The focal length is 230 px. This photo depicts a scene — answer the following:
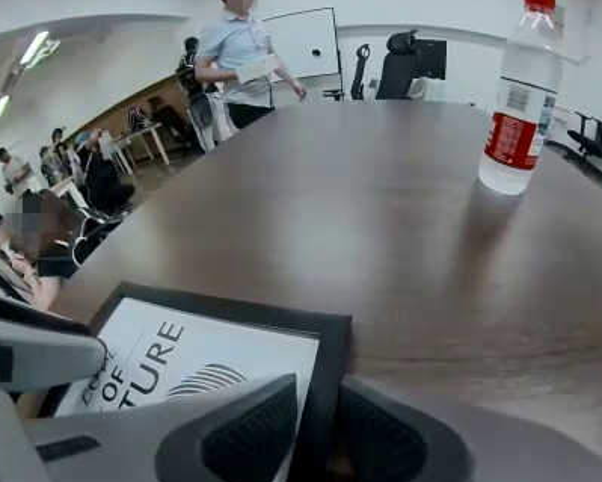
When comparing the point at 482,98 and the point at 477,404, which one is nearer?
the point at 477,404

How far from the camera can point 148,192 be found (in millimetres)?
2849

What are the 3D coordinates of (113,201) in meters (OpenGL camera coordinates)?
(-2.123, 0.489, -2.241)

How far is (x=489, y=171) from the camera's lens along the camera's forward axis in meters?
0.219

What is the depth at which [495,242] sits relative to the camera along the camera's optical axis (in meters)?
0.161

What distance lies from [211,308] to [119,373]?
7.9cm

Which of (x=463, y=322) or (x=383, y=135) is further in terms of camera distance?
(x=383, y=135)

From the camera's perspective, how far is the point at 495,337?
0.335 ft

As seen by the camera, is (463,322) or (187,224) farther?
(187,224)

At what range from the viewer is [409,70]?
124.8 centimetres

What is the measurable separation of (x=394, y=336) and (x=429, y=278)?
0.054 meters

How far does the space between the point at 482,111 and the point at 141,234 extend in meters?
1.043

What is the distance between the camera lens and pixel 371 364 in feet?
0.359

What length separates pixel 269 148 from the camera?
444 mm

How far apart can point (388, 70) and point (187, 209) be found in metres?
1.944

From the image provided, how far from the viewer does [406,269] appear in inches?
6.16

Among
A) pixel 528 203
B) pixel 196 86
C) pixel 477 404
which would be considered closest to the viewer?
pixel 477 404

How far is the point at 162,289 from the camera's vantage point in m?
0.172

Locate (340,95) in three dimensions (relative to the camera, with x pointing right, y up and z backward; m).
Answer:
(0.462, 1.846, -2.655)

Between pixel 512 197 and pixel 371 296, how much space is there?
0.233 meters

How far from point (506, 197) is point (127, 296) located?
407 mm

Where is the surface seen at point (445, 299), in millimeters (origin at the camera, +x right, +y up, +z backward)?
(96, -38, -130)

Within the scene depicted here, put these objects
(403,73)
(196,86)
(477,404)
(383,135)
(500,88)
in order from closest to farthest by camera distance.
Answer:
(477,404)
(500,88)
(383,135)
(403,73)
(196,86)
